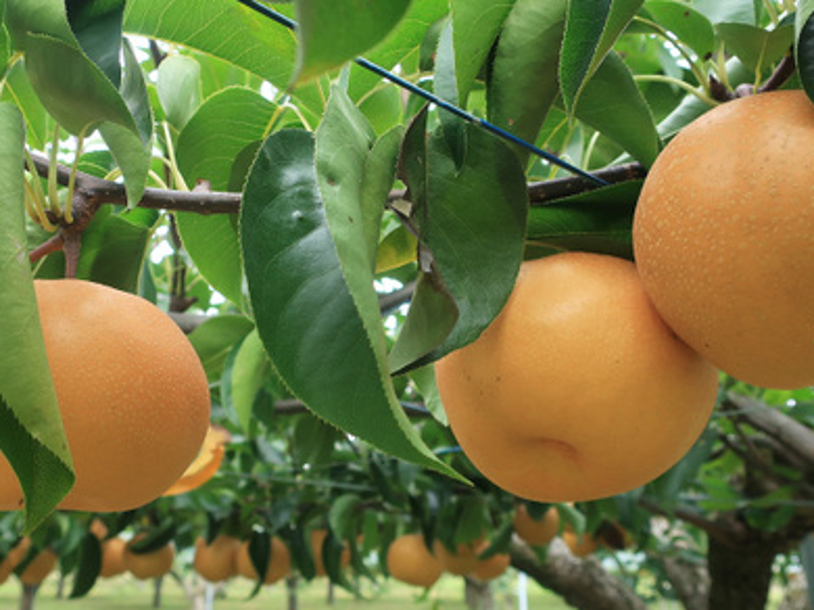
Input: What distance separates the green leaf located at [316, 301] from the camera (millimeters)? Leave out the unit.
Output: 473
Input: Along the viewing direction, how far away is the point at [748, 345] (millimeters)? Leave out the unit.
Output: 479
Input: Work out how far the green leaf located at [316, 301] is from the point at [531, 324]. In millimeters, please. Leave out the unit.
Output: 76
